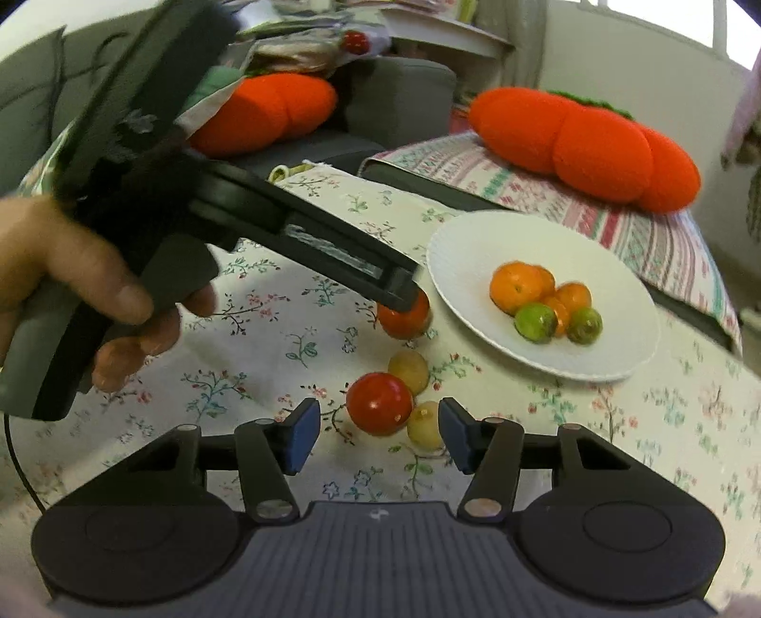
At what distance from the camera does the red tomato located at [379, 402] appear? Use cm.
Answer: Somewhere near 19.5 cm.
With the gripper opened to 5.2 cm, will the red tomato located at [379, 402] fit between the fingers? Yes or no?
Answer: yes
